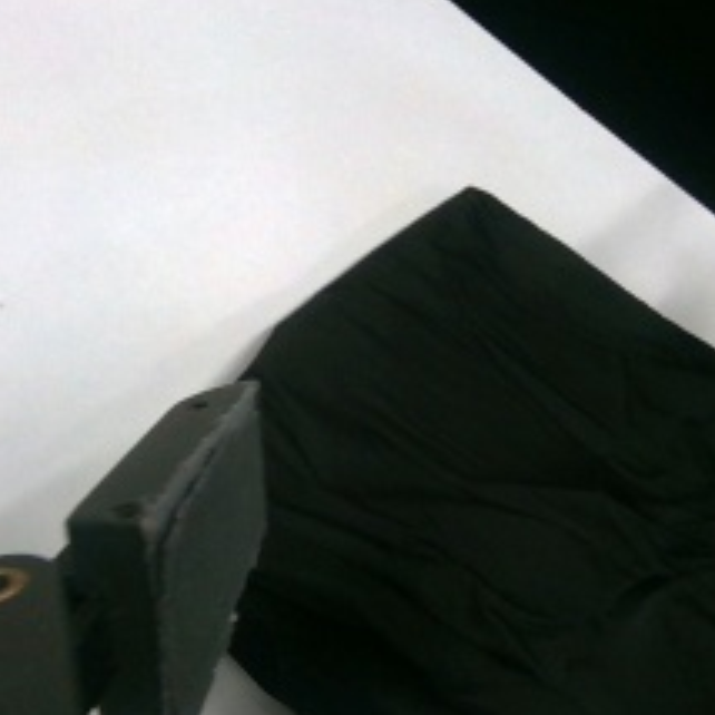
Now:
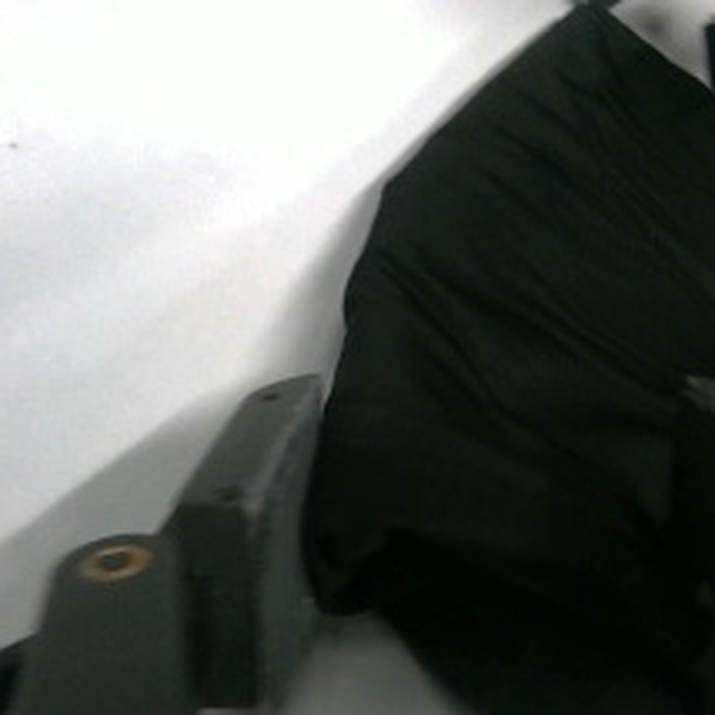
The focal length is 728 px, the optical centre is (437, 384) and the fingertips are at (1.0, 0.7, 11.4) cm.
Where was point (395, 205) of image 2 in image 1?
[275, 343]
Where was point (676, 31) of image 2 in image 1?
[558, 209]
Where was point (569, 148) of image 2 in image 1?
[440, 298]
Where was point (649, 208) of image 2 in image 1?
[506, 342]
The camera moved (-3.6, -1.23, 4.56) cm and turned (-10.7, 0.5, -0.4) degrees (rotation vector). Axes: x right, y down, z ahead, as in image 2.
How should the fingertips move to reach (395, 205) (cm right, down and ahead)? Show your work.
In image 1: (275, 343)
Lens distortion: small
Corrected for the turn = (275, 343) rotated by (10.7, -0.5, 0.4) degrees = (264, 202)
Shift in x = 264 - 395 = -131 px
Pixels from centre = 264 - 437 = -173 px
Depth = (focal length * move right - pixels from centre * move ahead) / shift = (728 * (-3.6) - (-173) * 4.56) / (-131) = (-2620.8 - (-788.88)) / (-131) = -1831.92 / (-131) = 14.0 cm
Right of the camera = (x - centre x) * depth / focal length = (395 - 437) * 14.0 / 728 = -0.8 cm
Down from the camera = (y - centre y) * depth / focal length = (205 - 384) * 14.0 / 728 = -3.4 cm
From the fingertips = (right, down, depth) - fingertips = (-0.8, -3.4, 14.0) - (1.0, 0.7, 11.4) = (-1.8, -4.1, 2.6) cm
Is that point where the fingertips would close? no
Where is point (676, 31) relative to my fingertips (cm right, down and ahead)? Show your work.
In image 1: (558, 209)
Lens distortion: small
Corrected for the turn = (558, 209) rotated by (10.7, -0.5, 0.4) degrees = (561, 58)
Shift in x = 561 - 676 = -115 px
Pixels from centre = 561 - 437 = 124 px
Depth = (focal length * move right - pixels from centre * move ahead) / shift = (728 * (-3.6) - 124 * 4.56) / (-115) = (-2620.8 - 565.44) / (-115) = -3186.24 / (-115) = 27.7 cm
Right of the camera ~ 9.2 cm
Down from the camera ~ -13.6 cm
From the fingertips = (right, down, depth) - fingertips = (9.2, -13.6, 27.7) - (1.0, 0.7, 11.4) = (8.2, -14.3, 16.3) cm
Is that point where the fingertips would close? no
